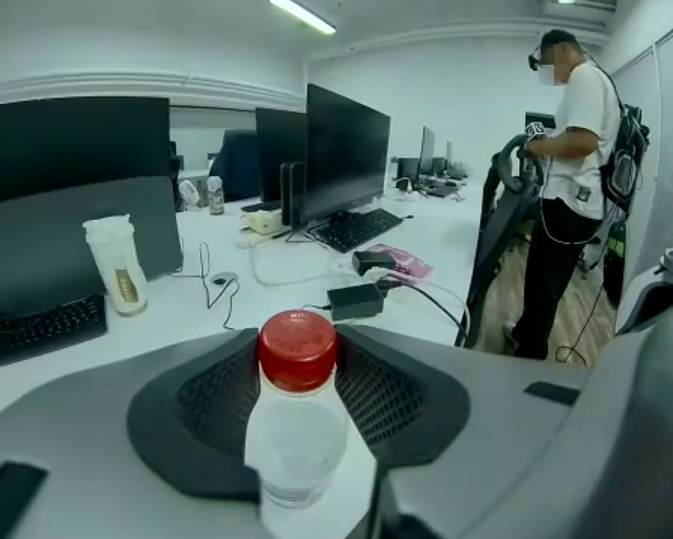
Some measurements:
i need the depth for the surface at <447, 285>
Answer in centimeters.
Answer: Roughly 58 cm from the viewpoint.
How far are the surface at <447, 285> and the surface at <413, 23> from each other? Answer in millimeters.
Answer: Roughly 4145 mm.
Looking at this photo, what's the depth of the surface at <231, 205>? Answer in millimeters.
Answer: Somewhere near 1125 mm.
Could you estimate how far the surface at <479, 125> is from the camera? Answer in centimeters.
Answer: Looks like 260 cm.
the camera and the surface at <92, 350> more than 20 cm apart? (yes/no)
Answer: Yes.
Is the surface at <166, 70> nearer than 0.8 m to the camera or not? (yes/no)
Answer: No.
